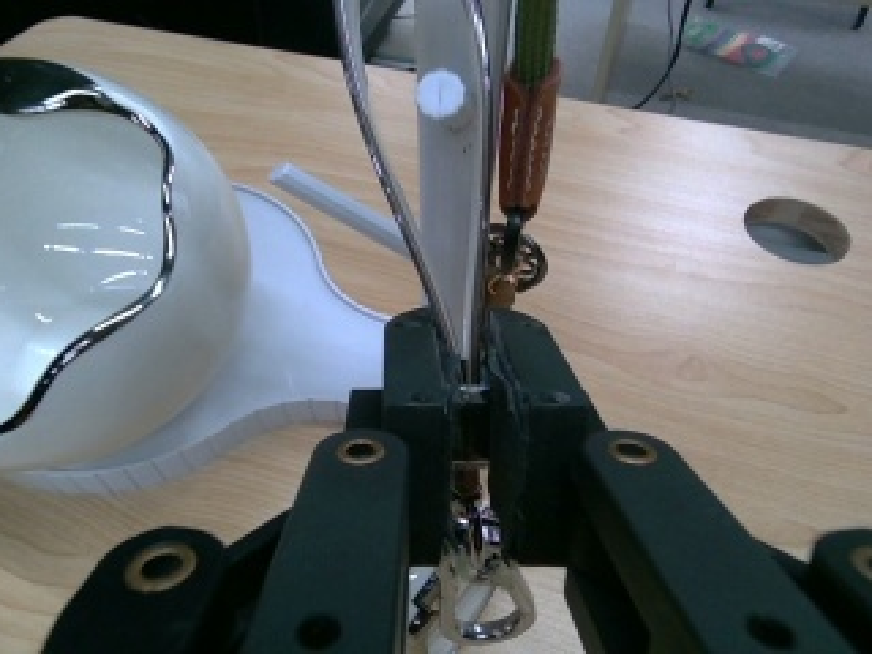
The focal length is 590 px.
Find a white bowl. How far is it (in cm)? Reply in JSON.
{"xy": [42, 249], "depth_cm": 23.4}
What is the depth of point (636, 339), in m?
0.259
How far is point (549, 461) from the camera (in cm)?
7.9
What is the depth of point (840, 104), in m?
1.546
